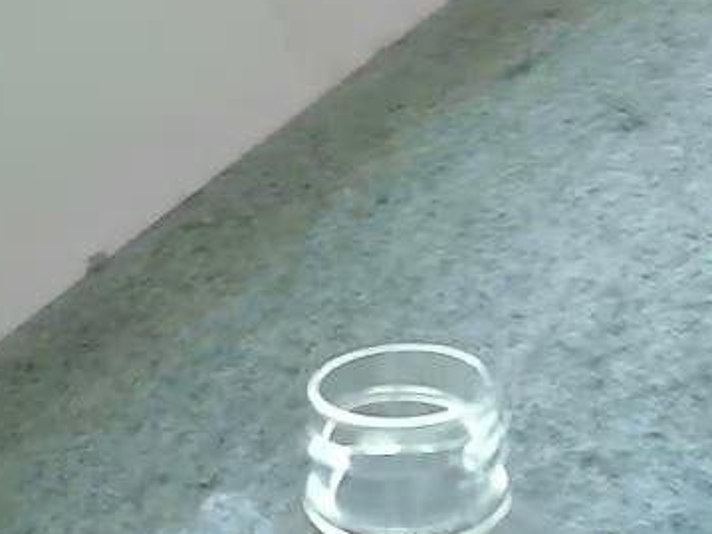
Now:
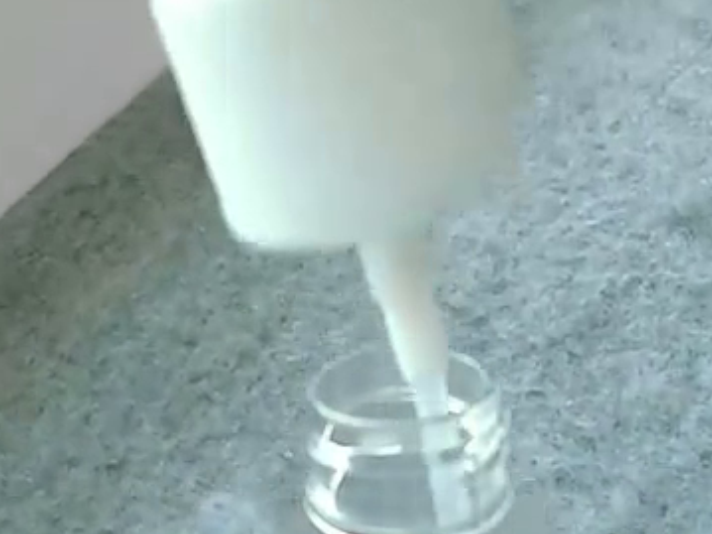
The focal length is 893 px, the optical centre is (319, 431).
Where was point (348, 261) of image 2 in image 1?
[460, 298]
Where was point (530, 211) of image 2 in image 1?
[656, 255]
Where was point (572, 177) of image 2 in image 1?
[703, 223]
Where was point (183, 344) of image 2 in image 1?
[285, 371]
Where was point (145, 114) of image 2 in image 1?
[265, 161]
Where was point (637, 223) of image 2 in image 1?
out of view
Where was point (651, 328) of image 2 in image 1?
out of view
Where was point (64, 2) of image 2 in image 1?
[198, 52]
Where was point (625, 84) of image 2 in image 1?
out of view
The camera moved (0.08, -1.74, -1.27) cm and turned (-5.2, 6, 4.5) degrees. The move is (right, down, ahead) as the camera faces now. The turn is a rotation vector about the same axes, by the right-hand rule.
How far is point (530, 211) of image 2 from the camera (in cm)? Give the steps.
Match in image 1: (656, 255)
Lens distortion: small
Corrected for the turn = (656, 255) rotated by (5.2, -6, -4.5) degrees = (542, 154)
Shift in y = 154 − 211 = -57 px
Pixels from centre = 154 − 431 = -277 px
Depth = (focal length × move down − pixels from centre × move ahead) ÷ shift = (893 × (-1.74) − (-277) × (-1.27)) ÷ (-57) = (-1553.82 − 351.79) ÷ (-57) = -1905.61 ÷ (-57) = 33.4 cm
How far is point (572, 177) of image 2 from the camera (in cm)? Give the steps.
Match in image 1: (703, 223)
Lens distortion: small
Corrected for the turn = (703, 223) rotated by (5.2, -6, -4.5) degrees = (585, 119)
Shift in y = 119 − 177 = -58 px
Pixels from centre = 119 − 431 = -312 px
Depth = (focal length × move down − pixels from centre × move ahead) ÷ shift = (893 × (-1.74) − (-312) × (-1.27)) ÷ (-58) = (-1553.82 − 396.24) ÷ (-58) = -1950.06 ÷ (-58) = 33.6 cm
